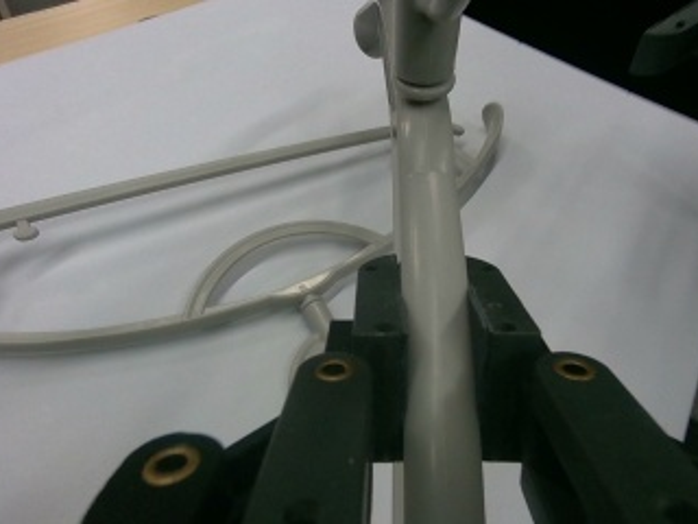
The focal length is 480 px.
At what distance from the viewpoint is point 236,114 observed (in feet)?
1.178

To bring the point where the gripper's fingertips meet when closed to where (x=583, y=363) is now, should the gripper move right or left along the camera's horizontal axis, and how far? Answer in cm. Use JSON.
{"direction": "right", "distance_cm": 1.8}

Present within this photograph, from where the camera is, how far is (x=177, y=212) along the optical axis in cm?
29.4

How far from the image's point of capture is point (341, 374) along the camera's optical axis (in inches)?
2.88

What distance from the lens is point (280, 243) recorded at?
289 mm

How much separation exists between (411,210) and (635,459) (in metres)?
0.073

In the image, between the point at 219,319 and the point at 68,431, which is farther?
the point at 219,319

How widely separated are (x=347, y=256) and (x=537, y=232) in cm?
13.7

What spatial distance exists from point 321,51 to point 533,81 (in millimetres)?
202

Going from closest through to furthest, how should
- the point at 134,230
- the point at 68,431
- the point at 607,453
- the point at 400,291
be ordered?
the point at 607,453
the point at 400,291
the point at 68,431
the point at 134,230

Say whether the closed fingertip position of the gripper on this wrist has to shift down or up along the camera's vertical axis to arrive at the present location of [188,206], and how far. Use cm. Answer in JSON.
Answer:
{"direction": "up", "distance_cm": 4.2}

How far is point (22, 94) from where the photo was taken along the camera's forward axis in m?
0.343

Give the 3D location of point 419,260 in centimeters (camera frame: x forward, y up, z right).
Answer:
(10.0, 0.0, 1.5)

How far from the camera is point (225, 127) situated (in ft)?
1.143

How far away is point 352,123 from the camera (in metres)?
0.369

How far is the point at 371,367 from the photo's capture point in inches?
3.14

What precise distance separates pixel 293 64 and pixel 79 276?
0.250 metres

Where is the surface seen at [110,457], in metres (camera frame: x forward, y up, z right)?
(0.206, -0.082, -0.100)

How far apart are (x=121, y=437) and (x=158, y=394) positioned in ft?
0.075

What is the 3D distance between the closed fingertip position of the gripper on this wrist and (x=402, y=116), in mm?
55

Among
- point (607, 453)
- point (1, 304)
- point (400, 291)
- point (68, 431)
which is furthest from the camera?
point (1, 304)

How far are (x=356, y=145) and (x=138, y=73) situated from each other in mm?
183

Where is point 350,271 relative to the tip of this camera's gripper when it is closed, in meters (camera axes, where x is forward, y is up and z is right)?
(0.166, 0.002, -0.017)

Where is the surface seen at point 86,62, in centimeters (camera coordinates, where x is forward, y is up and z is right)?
(37.6, 15.3, -20.0)

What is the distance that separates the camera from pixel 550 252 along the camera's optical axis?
310 millimetres

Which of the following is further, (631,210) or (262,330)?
(631,210)

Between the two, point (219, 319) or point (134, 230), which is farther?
point (134, 230)
